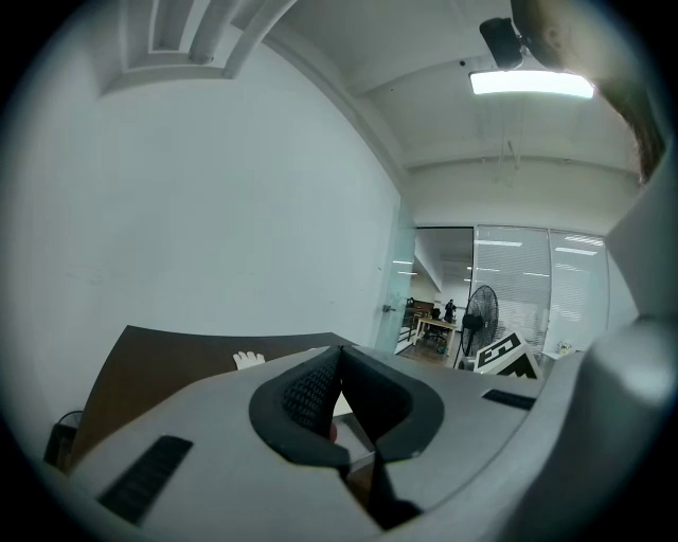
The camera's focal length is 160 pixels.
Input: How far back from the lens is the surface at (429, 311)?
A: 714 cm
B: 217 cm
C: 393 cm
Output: C
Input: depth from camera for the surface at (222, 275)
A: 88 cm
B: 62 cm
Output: B
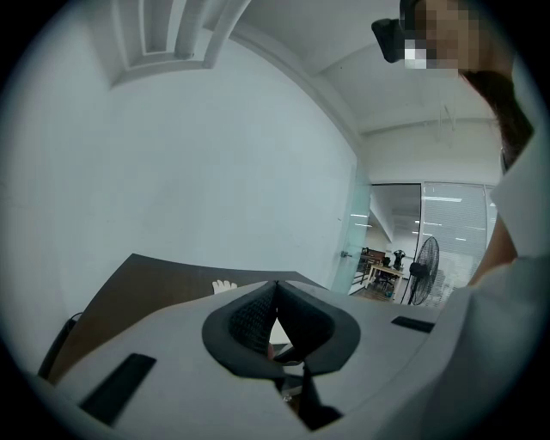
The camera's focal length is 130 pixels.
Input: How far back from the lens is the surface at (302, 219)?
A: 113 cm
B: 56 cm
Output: A
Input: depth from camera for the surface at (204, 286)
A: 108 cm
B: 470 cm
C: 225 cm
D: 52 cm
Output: D
